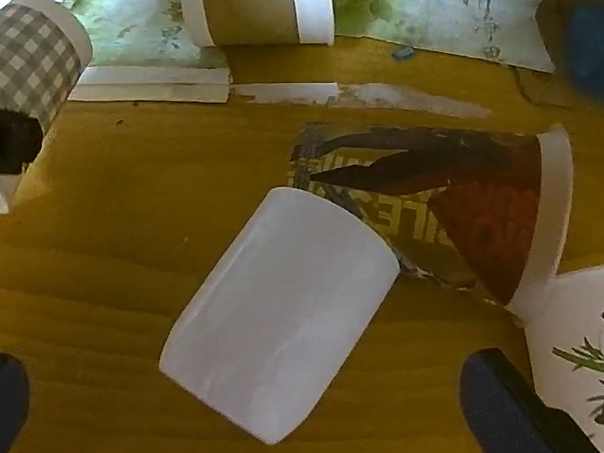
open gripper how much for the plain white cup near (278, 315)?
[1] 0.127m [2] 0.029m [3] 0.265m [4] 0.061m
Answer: 4
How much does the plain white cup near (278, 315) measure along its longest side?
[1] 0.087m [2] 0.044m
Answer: 1
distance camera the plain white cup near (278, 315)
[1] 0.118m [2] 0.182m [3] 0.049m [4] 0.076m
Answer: 2
